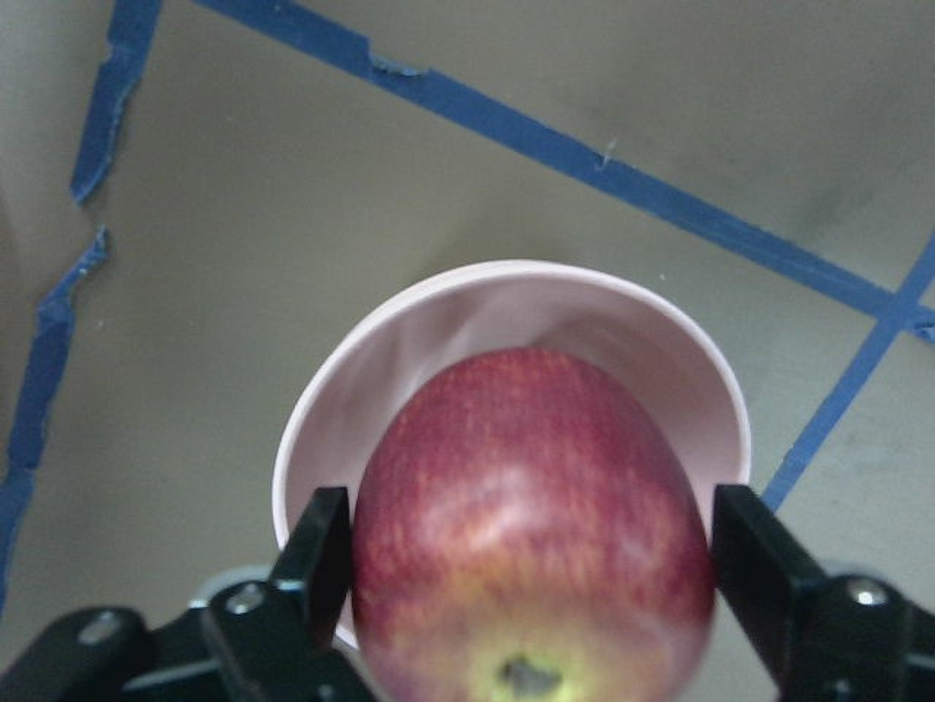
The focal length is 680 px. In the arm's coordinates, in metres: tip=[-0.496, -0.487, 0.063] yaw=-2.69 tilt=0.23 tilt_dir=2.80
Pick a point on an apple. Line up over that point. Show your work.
Apple: at (533, 512)
Where the gripper would land: (528, 514)
Gap right in the picture ≈ -0.005 m
Gap up in the picture ≈ 0.021 m
Picture right, in the arm's axes = (cos(yaw), sin(yaw)) = (cos(-2.69), sin(-2.69)) = (-0.900, -0.436)
Picture up, in the arm's axes = (-sin(yaw), cos(yaw)) = (0.436, -0.900)
Move = gap right × picture right + gap up × picture up = -0.005 × (-0.900, -0.436) + 0.021 × (0.436, -0.900) = (0.014, -0.017) m
Goal = tip + move = (-0.496, -0.487) + (0.014, -0.017) = (-0.482, -0.504) m
Length of the move = √(0.014² + (-0.017)²) = 0.022 m
Lined up before moving (within 0.02 m)? 0.022 ≥ 0.02, so no
